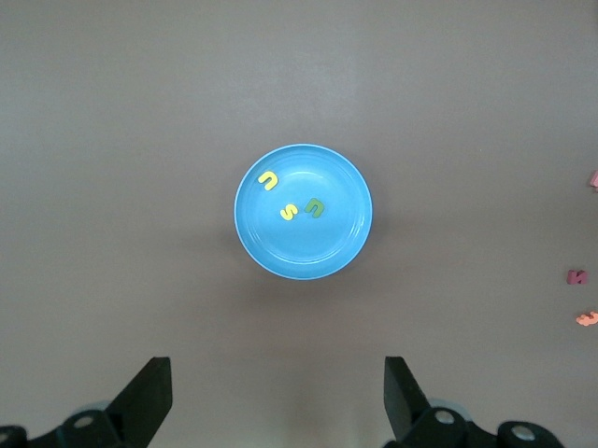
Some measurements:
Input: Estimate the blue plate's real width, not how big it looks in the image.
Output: Something like 19.7cm.
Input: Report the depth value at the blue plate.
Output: About 54.7cm.
